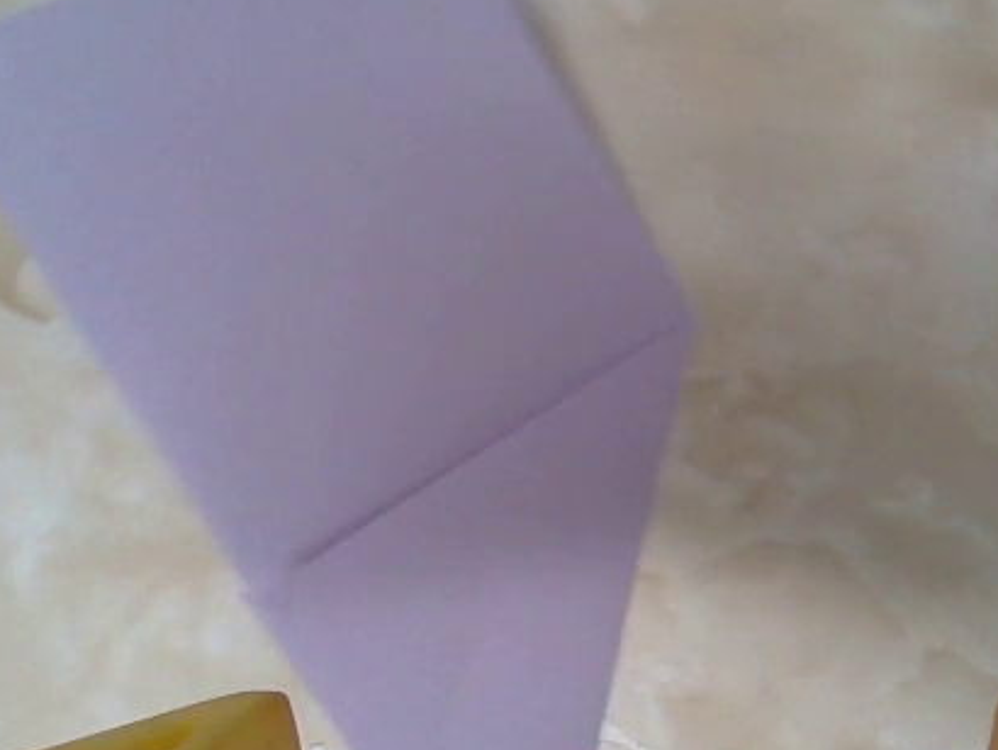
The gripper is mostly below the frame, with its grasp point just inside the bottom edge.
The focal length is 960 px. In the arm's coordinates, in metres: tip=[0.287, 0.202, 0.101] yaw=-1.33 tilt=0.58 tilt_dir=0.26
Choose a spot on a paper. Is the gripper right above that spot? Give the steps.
Paper: pixel (290, 157)
Where the gripper would land: (650, 626)
Gap right in the image ≈ -0.065 m
Gap up in the image ≈ 0.087 m
Image right, in the arm's axes = (cos(yaw), sin(yaw)) = (cos(-1.33), sin(-1.33)) = (0.238, -0.971)
Image up, in the arm's axes = (-sin(yaw), cos(yaw)) = (0.971, 0.238)
Move = gap right · image right + gap up · image up = -0.065 · (0.238, -0.971) + 0.087 · (0.971, 0.238) = (0.069, 0.084) m
Target = tip + move = (0.287, 0.202) + (0.069, 0.084) = (0.356, 0.286) m
Distance to move = √(0.069² + 0.084²) = 0.109 m
Lined up (within 0.02 m)? 0.109 ≥ 0.02, so no
